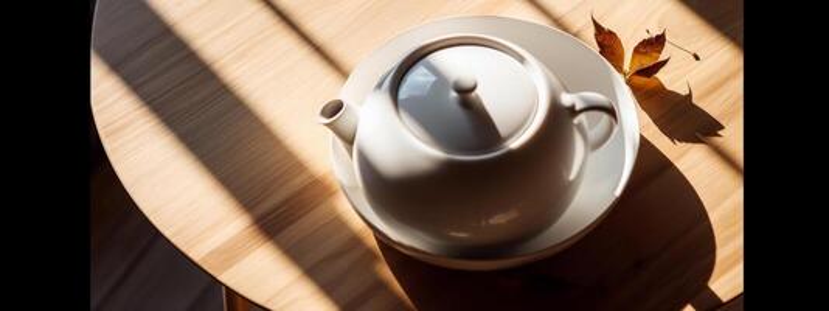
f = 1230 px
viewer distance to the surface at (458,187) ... 83.9 centimeters.
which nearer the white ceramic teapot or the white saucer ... The white ceramic teapot.
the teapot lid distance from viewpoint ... 81.3 centimeters.
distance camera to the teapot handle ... 84.7 centimeters.
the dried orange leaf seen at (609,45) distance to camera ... 102.9 centimeters.
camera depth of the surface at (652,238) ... 97.4 centimeters.
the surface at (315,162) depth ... 101.6 centimeters.
